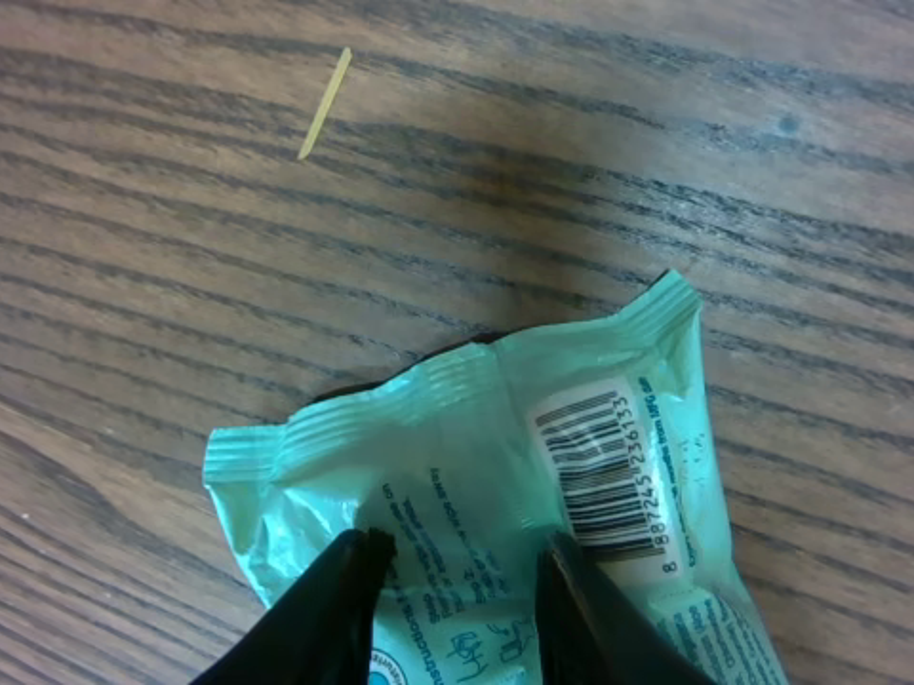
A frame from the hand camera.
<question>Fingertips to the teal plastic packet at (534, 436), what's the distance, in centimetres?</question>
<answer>The fingertips are 2.3 cm from the teal plastic packet at (534, 436).</answer>
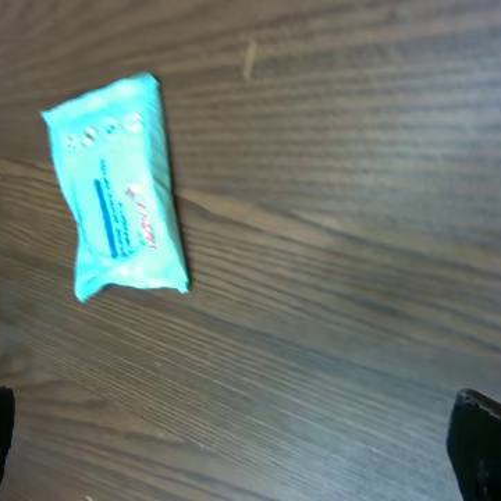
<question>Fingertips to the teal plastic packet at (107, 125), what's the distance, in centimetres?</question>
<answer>The fingertips are 22.3 cm from the teal plastic packet at (107, 125).</answer>
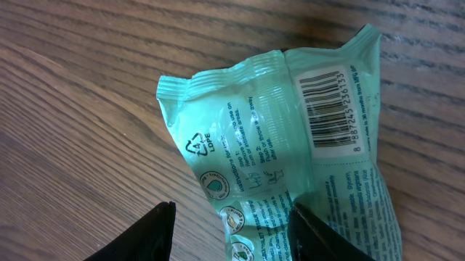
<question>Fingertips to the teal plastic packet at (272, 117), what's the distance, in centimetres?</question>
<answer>The fingertips are 4.4 cm from the teal plastic packet at (272, 117).</answer>
